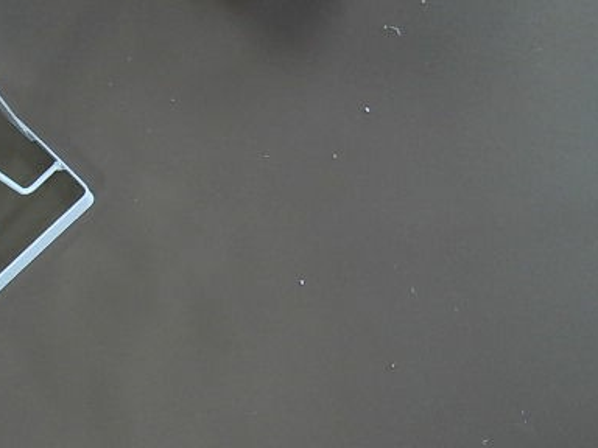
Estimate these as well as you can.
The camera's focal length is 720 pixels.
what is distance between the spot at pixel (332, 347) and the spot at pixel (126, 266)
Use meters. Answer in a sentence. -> The direct distance between the spot at pixel (332, 347) and the spot at pixel (126, 266) works out to 0.123 m.
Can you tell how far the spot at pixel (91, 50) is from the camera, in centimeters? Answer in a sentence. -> The spot at pixel (91, 50) has a depth from the camera of 43.9 cm.
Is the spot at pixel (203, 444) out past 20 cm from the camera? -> Yes.
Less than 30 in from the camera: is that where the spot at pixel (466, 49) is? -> Yes.
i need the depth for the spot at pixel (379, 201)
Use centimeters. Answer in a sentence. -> The spot at pixel (379, 201) lies at roughly 41.8 cm from the camera.
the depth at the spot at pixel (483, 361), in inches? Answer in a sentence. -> The spot at pixel (483, 361) sits 15.5 in from the camera.
